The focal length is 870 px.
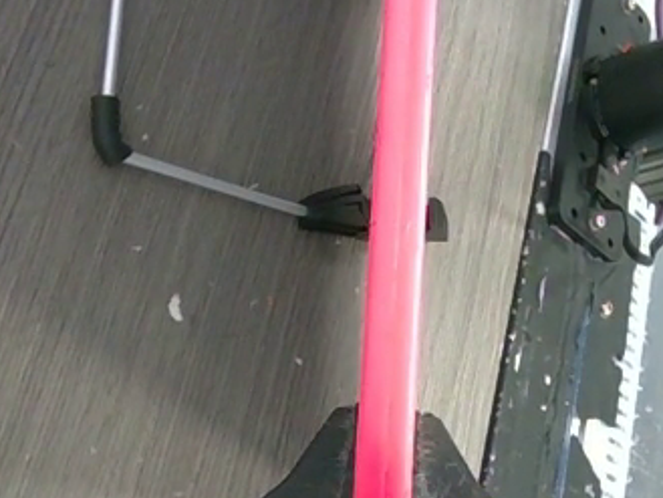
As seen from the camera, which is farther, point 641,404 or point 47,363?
point 641,404

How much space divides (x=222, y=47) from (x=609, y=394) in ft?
1.032

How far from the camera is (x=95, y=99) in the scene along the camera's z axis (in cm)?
33.8

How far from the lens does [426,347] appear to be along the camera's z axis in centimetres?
43.1

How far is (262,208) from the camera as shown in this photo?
38.3cm

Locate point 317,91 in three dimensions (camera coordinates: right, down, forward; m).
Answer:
(-0.006, -0.072, 0.415)

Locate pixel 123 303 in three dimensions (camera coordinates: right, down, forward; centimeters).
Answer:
(-7.7, 2.1, 33.1)

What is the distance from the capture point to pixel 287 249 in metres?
0.386

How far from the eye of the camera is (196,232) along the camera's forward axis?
35.8 cm

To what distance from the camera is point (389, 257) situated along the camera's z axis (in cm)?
9.9

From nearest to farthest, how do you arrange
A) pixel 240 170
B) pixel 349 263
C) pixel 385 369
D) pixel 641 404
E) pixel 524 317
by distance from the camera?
pixel 385 369 → pixel 240 170 → pixel 349 263 → pixel 524 317 → pixel 641 404

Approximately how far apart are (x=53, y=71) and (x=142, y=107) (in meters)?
0.036

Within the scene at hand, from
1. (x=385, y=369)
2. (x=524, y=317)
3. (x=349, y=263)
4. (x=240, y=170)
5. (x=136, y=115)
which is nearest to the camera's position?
(x=385, y=369)

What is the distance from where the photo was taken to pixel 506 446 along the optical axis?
457mm

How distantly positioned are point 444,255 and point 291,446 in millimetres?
139

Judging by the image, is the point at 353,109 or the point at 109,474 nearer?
the point at 109,474

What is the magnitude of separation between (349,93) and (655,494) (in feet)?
1.076

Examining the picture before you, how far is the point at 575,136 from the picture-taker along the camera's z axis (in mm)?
535

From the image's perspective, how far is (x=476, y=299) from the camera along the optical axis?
0.464m

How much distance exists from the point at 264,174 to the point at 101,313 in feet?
0.327

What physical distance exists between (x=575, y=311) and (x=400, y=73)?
0.440m

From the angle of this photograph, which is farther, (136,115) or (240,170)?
(240,170)

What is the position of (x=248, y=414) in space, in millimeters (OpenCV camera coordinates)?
(-33, 68, 357)
